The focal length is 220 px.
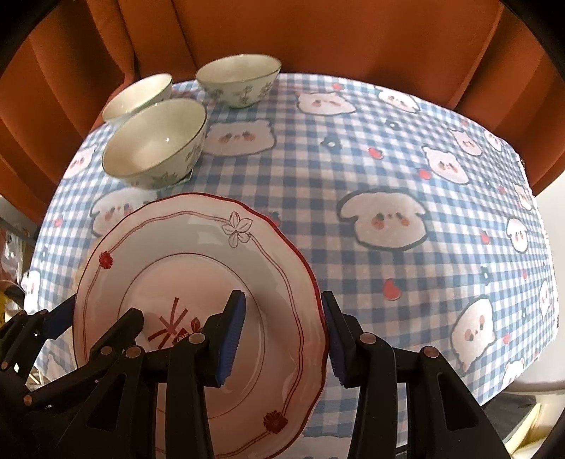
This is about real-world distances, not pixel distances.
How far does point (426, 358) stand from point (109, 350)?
0.143 m

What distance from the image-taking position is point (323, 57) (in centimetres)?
30.2

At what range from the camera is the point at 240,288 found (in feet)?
0.421

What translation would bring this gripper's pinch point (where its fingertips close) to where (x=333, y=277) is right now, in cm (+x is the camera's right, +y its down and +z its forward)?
(4.8, -0.4, 6.9)

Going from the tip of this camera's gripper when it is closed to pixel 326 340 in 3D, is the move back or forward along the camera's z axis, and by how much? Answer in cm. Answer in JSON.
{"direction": "back", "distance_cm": 3.8}

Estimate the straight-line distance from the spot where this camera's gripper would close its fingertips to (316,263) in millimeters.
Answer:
82

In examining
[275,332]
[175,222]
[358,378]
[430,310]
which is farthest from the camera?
[430,310]

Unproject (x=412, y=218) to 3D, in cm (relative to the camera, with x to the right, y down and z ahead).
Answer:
(15.8, -2.9, 22.6)

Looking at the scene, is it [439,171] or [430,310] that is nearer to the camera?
[430,310]

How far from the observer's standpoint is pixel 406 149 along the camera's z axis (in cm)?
27.3

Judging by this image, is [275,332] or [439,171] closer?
[275,332]

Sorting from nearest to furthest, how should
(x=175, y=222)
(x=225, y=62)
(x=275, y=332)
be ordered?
(x=275, y=332) → (x=175, y=222) → (x=225, y=62)

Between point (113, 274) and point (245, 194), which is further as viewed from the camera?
point (245, 194)

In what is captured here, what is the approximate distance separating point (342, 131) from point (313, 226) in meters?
0.167

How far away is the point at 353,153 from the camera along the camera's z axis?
0.853 feet

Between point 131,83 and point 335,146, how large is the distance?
1.368ft

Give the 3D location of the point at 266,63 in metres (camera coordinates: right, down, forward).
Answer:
(-0.023, -0.281, 0.255)

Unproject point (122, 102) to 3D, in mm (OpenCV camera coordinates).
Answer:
(-271, -238, 237)

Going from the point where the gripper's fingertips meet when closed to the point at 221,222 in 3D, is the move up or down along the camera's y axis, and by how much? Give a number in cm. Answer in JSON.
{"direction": "up", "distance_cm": 4.9}

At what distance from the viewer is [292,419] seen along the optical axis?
0.261 ft

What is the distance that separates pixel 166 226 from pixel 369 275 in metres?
0.183

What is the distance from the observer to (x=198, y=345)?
7.1 centimetres

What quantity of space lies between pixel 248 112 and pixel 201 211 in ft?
0.790

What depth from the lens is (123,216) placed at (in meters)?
0.218

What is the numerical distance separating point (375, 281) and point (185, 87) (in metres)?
0.476

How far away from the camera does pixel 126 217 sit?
127 millimetres

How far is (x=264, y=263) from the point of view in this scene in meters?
0.116
